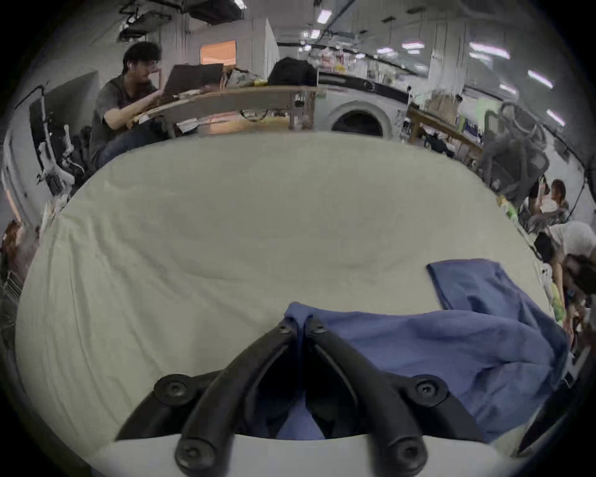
Point column 366, row 188 closer than point column 349, row 288? True or false?
false
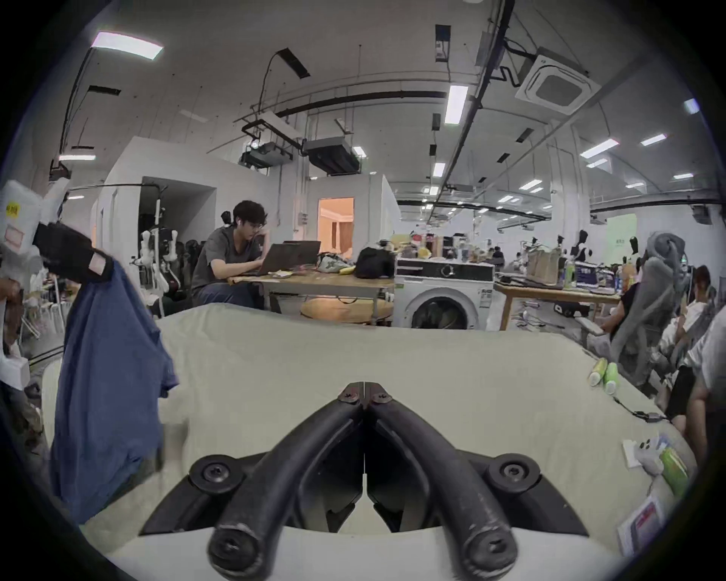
Point column 548, row 323 closer than point column 198, row 204? True or false?
true
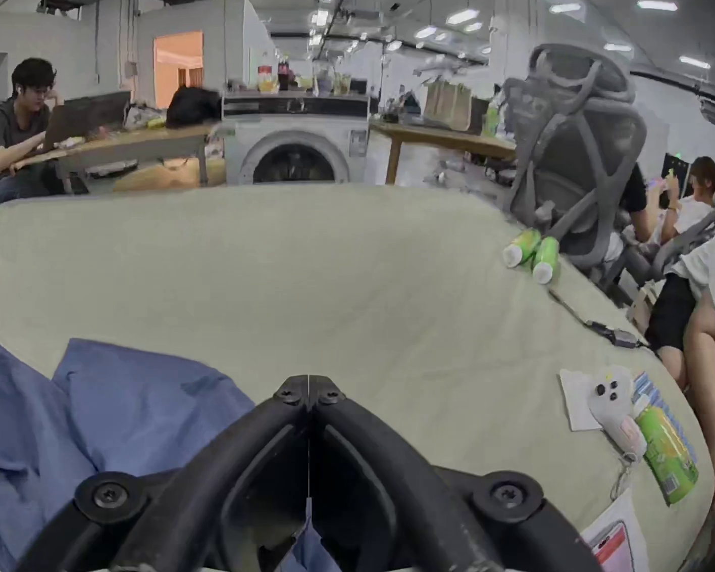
Point column 474, row 45 closer than point column 431, row 284? True or false?
false
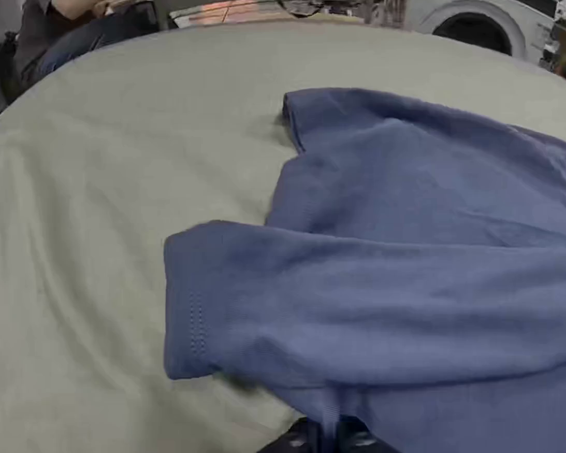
Point column 450, row 362 closer than point column 412, row 115? True or false?
true
